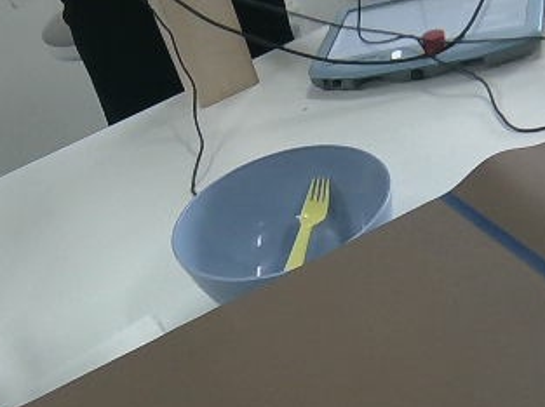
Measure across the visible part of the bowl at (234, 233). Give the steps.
Physical span: about 17.7 cm
Edge pixels: (180, 261), (379, 161)
Span in the image = sqrt((379 - 180)^2 + (261 - 161)^2) = 223 px
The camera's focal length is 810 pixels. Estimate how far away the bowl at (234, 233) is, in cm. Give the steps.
Depth = focal length * physical span / span in the image = 810 * 17.7 / 223 = 64.3 cm
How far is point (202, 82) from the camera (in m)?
0.94
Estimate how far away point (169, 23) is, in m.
0.90
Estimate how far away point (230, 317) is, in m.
0.55
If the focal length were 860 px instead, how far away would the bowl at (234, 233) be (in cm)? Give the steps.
Depth = focal length * physical span / span in the image = 860 * 17.7 / 223 = 68.3 cm
